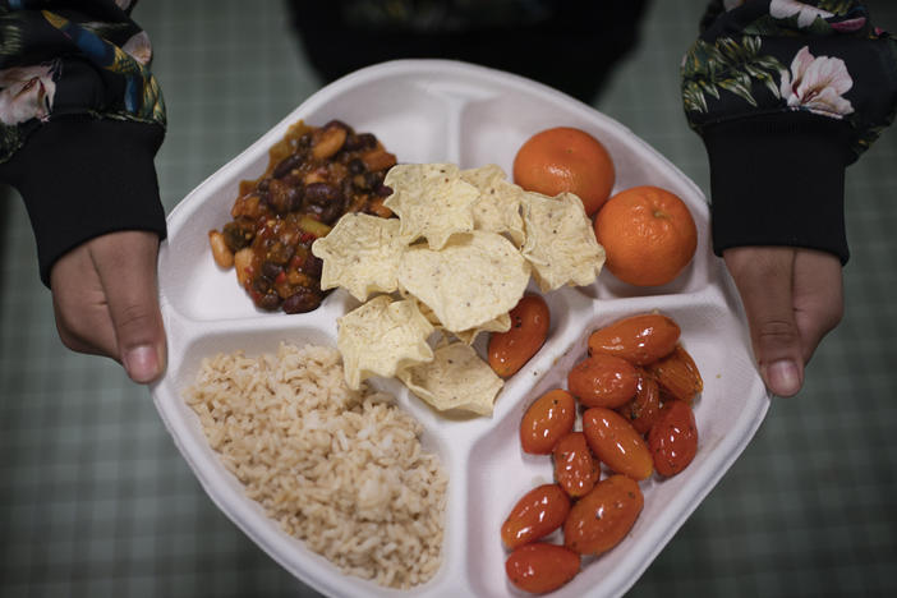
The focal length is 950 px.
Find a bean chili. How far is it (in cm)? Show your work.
Pixel: (300, 212)
Endpoints: (244, 286), (359, 133)
Size in the image = √((359 − 244)² + (286 − 133)²) = 191 px
Physical size ≈ 9.4 cm
Distance from the camera = focal length × physical size / size in the image = 950 × 9.4 / 191 = 46.8 cm
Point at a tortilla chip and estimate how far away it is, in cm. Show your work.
Pixel: (467, 279)
Endpoints: (399, 281), (529, 275)
Size in the image = √((529 − 399)² + (281 − 275)²) = 130 px
Physical size ≈ 5.8 cm
Distance from the camera = focal length × physical size / size in the image = 950 × 5.8 / 130 = 42.4 cm
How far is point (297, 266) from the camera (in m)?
0.46
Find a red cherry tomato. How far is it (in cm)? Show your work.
Pixel: (520, 336)
Endpoints: (497, 373), (543, 299)
Size in the image = √((543 − 497)² + (373 − 299)²) = 87 px
Physical size ≈ 4.1 cm
Distance from the camera = focal length × physical size / size in the image = 950 × 4.1 / 87 = 44.8 cm
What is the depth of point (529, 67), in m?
0.59
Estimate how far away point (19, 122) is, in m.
0.42
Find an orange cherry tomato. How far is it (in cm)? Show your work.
Pixel: (636, 337)
Endpoints: (589, 344), (679, 334)
Size in the image = √((679 − 589)² + (344 − 334)²) = 91 px
Physical size ≈ 4.2 cm
Distance from the camera = focal length × physical size / size in the image = 950 × 4.2 / 91 = 43.8 cm
